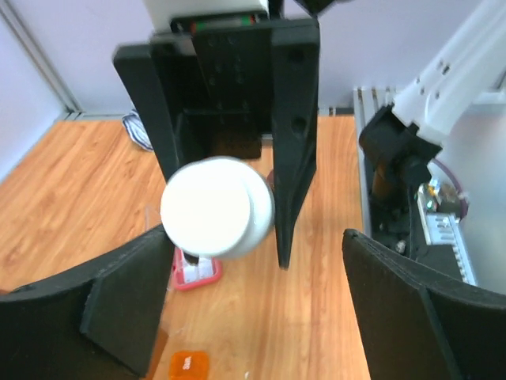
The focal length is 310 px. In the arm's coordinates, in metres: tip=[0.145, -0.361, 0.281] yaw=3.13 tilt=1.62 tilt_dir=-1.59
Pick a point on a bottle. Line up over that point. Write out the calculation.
Bottle: pixel (217, 206)
Going straight down, the gripper lands at: (256, 231)
Error right in the picture ≈ -0.011 m
Error up in the picture ≈ -0.006 m, after correcting for the viewing angle (in raw pixels, the point is above the landing spot)
Picture right, in the arm's axes = (cos(yaw), sin(yaw)) = (cos(3.13), sin(3.13)) = (-1.000, 0.012)
Picture up, in the arm's axes = (-sin(yaw), cos(yaw)) = (-0.012, -1.000)
Move = error right · picture right + error up · picture up = -0.011 · (-1.000, 0.012) + (-0.006) · (-0.012, -1.000) = (0.011, 0.006) m
Goal = tip + move = (0.145, -0.361) + (0.011, 0.006) = (0.156, -0.355) m
Length of the move = √(0.011² + 0.006²) = 0.013 m
Lined up before the move (within 0.02 m)? 0.013 < 0.02, so yes
